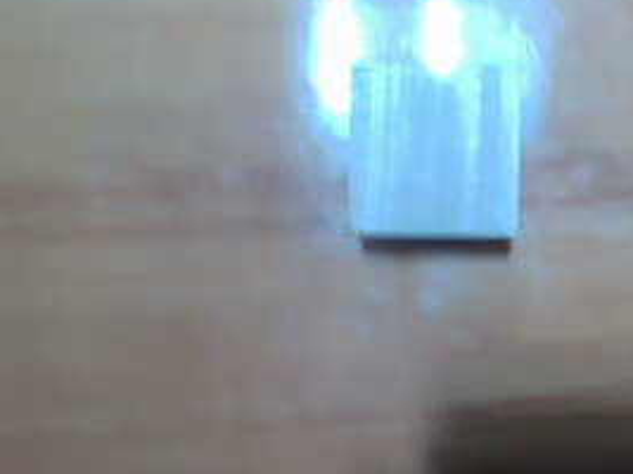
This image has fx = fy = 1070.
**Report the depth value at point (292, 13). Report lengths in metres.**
about 0.424 metres

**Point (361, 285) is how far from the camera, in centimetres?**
about 42.1 centimetres

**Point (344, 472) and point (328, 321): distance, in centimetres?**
about 6.0 centimetres

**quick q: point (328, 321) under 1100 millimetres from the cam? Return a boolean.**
true

